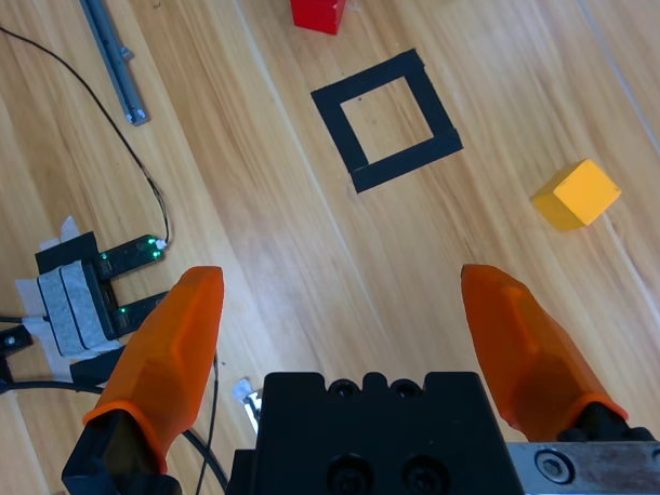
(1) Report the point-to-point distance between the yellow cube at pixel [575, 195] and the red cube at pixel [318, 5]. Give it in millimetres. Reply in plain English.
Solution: Close to 257 millimeters.
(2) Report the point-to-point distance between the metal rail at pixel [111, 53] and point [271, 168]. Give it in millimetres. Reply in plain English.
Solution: Close to 175 millimeters.
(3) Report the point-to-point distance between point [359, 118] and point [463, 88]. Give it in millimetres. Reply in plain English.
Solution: Close to 97 millimeters.
